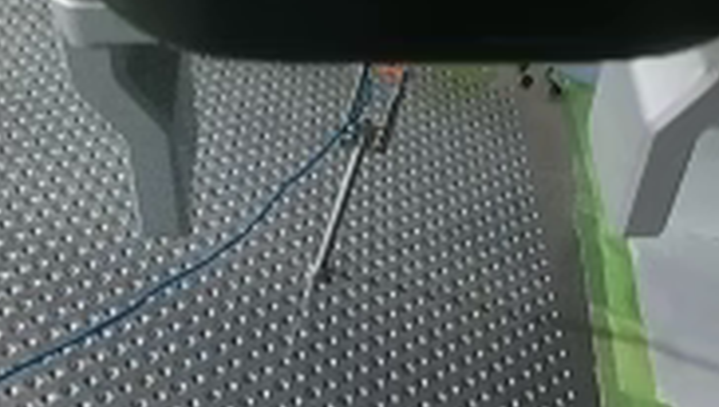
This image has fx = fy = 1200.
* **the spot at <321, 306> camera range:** 0.79 meters.
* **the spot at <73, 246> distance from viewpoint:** 0.77 meters.
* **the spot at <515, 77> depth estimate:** 1.14 meters.
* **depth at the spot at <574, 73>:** 1.19 meters.
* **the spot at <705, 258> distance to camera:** 0.99 meters.
